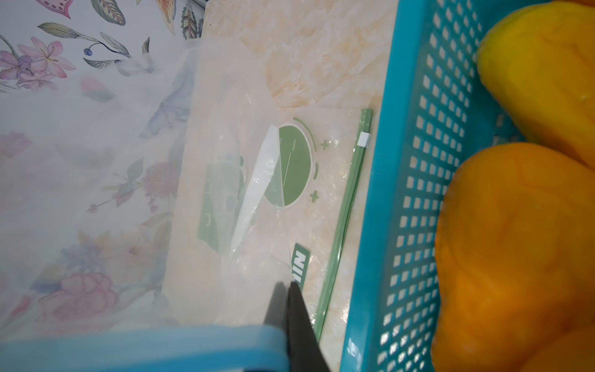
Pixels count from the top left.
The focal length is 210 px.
Prompt: If the wrist camera were remounted upside down, on which side of the big smooth orange mango at (x=515, y=234) would the gripper show up in its photos, left or right?
Response: right

Prompt: Which side should I shove the basket at (x=443, y=119) from, left or right, so it slides out of the frame across the closer side edge?
Response: left

Prompt: If the robot turns its camera a little to the right, does the big smooth orange mango at (x=515, y=234) move toward the middle of the view?
Response: yes

